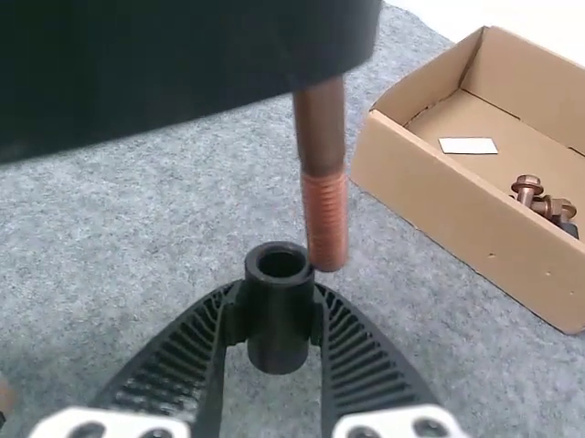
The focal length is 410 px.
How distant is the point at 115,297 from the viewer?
9.82 inches

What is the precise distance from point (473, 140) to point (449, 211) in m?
0.124

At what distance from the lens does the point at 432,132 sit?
367 millimetres

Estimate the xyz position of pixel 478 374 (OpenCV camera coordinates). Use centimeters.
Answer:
(10.6, 9.4, 24.9)

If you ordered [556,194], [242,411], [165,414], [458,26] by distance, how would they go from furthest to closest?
1. [458,26]
2. [556,194]
3. [242,411]
4. [165,414]

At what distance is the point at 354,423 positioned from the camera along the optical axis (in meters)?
0.072

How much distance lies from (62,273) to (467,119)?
350 mm

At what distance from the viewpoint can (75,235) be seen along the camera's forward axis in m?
0.269

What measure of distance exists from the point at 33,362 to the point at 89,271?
58mm

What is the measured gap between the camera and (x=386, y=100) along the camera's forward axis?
300mm

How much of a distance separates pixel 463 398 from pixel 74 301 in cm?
23.5

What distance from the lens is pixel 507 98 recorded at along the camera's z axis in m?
0.392

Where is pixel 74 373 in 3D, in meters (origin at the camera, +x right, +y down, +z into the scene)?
(-0.122, 0.083, 0.223)

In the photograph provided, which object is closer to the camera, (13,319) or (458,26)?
(13,319)

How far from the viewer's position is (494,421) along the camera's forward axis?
0.769 ft

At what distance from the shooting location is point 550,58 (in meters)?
0.352

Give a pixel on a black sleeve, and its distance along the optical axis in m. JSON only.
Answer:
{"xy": [276, 305], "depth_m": 0.111}

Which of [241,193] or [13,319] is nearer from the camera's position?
[13,319]
